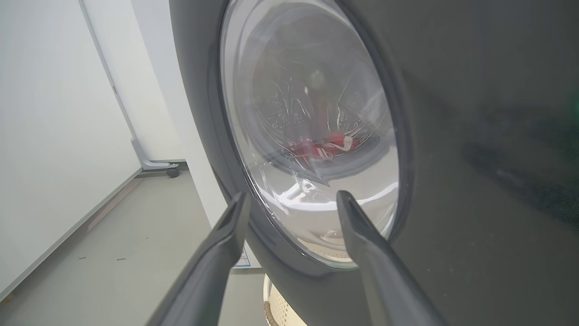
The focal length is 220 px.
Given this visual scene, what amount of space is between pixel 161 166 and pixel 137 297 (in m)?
0.589

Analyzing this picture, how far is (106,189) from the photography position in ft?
2.667

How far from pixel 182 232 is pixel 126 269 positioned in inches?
6.42

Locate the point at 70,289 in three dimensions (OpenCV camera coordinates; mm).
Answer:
(-512, 270, 480)

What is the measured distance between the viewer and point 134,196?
777mm

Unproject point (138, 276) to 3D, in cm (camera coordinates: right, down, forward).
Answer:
(-37.6, 25.6, 53.0)

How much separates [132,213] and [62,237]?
18.5 cm

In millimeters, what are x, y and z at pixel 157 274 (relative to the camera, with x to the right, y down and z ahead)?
(-334, 254, 540)

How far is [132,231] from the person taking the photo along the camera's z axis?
2.116 ft

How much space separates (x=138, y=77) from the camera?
80.5cm

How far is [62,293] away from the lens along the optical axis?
46.8 cm

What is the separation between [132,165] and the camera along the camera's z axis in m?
0.950

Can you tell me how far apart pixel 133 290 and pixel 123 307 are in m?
0.042

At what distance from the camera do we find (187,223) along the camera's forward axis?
27.23 inches

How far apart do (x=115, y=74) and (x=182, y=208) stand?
578 mm

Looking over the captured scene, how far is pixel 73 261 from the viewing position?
54.0cm

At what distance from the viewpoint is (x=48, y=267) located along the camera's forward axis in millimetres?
516
